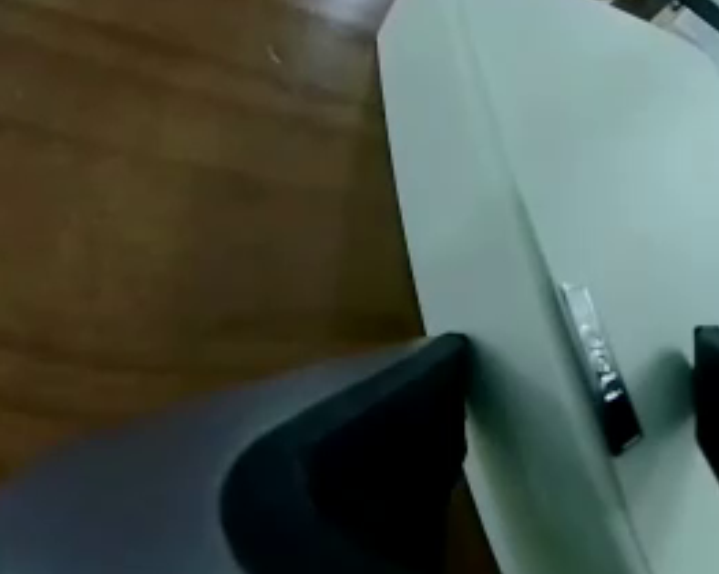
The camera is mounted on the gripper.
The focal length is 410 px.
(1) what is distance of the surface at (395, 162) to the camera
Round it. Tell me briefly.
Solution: 16 centimeters.
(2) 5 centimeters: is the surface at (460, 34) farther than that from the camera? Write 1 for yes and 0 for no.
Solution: 1
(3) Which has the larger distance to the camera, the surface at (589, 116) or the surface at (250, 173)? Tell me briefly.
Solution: The surface at (250, 173) is more distant.
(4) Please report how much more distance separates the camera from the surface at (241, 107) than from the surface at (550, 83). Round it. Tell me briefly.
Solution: 5 centimeters, approximately.
